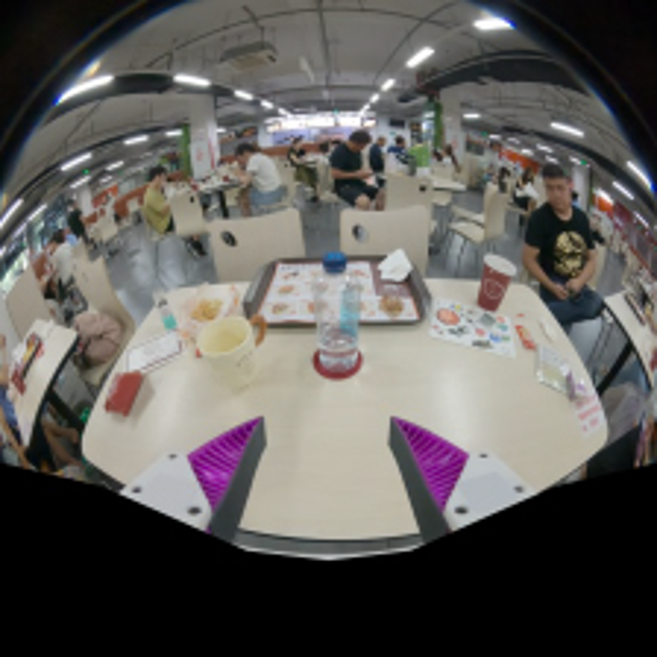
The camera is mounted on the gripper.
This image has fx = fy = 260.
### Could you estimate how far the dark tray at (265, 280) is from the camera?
66cm

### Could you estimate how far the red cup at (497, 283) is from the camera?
49cm

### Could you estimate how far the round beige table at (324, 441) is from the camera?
35cm

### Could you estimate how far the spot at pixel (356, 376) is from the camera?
44cm

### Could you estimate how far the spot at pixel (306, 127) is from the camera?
549cm

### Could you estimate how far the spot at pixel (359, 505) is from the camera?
27cm

